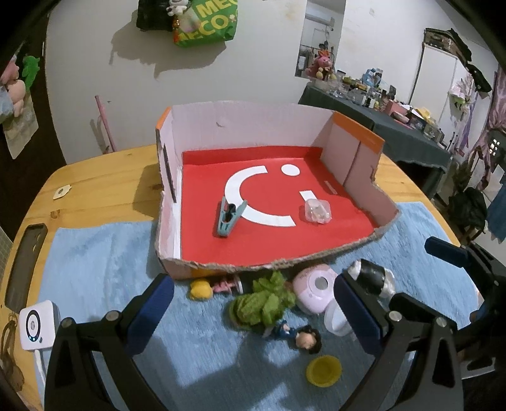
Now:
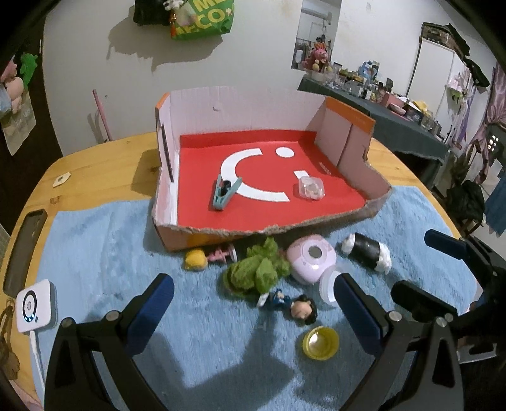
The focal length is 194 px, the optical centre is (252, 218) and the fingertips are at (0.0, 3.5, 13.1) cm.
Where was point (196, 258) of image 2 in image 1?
[202, 290]
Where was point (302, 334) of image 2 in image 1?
[306, 363]
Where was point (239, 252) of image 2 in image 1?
[245, 283]
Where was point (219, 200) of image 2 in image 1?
[224, 227]
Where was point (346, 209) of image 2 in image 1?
[354, 237]
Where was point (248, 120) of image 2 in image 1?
[253, 136]
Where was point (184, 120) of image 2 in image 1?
[187, 136]
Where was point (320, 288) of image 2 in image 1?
[325, 318]
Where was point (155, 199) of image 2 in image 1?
[157, 227]
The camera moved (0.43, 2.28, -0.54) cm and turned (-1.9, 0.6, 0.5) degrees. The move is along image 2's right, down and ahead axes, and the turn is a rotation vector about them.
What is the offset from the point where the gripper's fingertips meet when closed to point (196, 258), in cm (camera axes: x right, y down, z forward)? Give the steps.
Match in image 1: (202, 290)
Lens distortion: too large to triangulate
Estimated depth ~ 16.5 cm
Right of the camera ~ -5.0 cm
Down from the camera ~ 3.6 cm
From the fingertips = (right, down, depth) - fingertips = (-5.0, 3.6, 16.5) - (0.0, 3.5, 13.1) = (-5.0, 0.1, 3.4) cm
Between the fingers? no
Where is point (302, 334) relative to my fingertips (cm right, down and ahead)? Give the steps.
Match in image 1: (306, 363)
Lens distortion: too large to triangulate
Estimated depth ~ 14.2 cm
Right of the camera ~ 4.3 cm
Down from the camera ~ 10.1 cm
From the fingertips = (right, down, depth) - fingertips = (4.3, 10.1, 14.2) - (0.0, 3.5, 13.1) = (4.3, 6.6, 1.1) cm
Between the fingers? no
